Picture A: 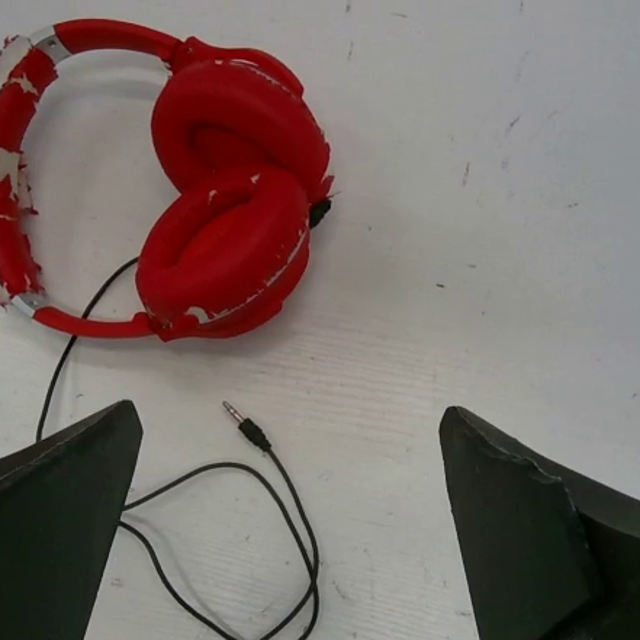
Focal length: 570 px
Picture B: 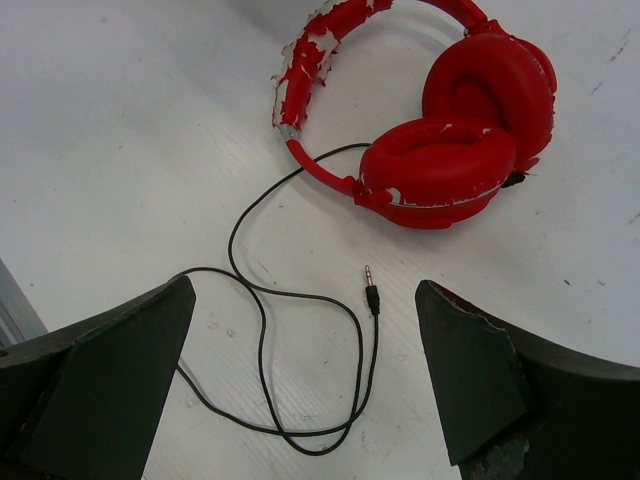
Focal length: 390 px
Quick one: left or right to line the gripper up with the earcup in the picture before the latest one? Left
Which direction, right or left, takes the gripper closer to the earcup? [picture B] Right
